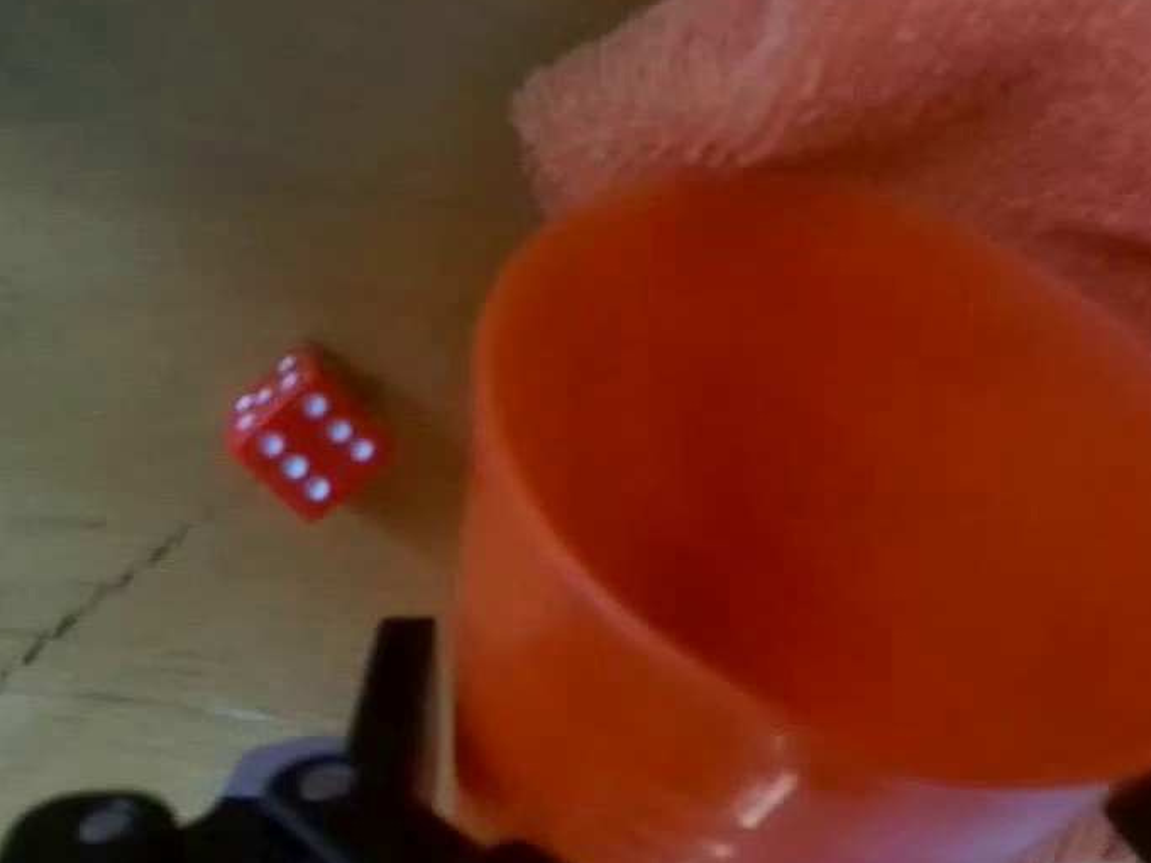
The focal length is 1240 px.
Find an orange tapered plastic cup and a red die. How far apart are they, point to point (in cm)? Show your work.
Orange tapered plastic cup: at (862, 408), depth ≈ 14.8 cm
Red die: at (305, 442), depth ≈ 15.1 cm
Difference across the image ≈ 6.7 cm
Depth difference = 15.1 - 14.8 = 0.3 cm
Distance = √(difference across the image² + depth difference²) = √(6.7² + 0.3²) = 6.7 cm
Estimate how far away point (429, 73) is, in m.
0.152
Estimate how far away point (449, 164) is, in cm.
15.7
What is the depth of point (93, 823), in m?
0.106
